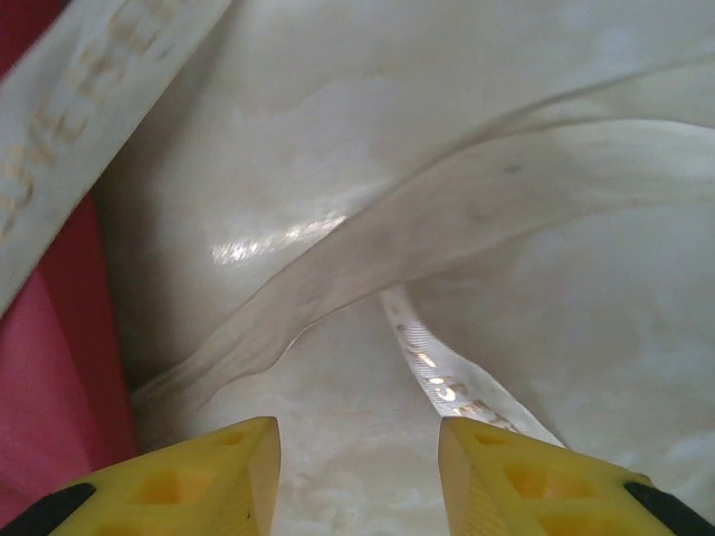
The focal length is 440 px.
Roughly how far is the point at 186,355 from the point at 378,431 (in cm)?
7.1

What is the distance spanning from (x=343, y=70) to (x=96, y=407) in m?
0.114

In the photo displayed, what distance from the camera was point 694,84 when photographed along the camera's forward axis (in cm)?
10.2

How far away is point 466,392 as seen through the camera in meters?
0.137

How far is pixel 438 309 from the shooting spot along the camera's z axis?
0.427 feet

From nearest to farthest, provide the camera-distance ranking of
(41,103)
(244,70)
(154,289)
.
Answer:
(41,103) → (244,70) → (154,289)

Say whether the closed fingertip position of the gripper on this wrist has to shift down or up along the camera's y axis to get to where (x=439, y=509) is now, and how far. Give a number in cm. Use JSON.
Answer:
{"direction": "down", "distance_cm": 4.8}

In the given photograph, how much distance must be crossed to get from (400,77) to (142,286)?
0.105 meters

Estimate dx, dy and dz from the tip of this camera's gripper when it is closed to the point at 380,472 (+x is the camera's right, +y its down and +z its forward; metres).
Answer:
(0.007, 0.034, 0.059)

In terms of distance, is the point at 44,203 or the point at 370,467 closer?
the point at 44,203

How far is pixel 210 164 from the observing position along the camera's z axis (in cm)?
12.9

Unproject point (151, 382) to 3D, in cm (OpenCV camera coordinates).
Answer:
(-7.4, 3.9, 15.6)

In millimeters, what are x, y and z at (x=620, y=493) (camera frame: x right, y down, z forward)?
(37, 31, 61)

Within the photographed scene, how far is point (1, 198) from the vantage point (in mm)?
97

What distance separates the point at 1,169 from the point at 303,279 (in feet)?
0.254

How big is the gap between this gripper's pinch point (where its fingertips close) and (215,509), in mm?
41

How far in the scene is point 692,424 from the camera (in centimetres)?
12.7

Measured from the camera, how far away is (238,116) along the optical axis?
123 millimetres

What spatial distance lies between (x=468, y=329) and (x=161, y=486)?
0.090 metres

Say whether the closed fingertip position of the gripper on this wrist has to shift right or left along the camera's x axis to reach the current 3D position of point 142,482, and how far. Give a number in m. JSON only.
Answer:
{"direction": "left", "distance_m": 0.033}

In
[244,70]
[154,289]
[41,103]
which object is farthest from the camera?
[154,289]

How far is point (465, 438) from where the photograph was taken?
79 millimetres

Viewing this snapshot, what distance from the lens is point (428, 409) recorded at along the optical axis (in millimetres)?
141

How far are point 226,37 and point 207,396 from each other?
0.379ft

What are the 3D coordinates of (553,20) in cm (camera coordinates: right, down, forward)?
(4.6, -6.0, 10.3)

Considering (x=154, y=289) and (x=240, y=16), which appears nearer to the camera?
(x=240, y=16)

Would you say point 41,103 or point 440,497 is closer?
point 41,103
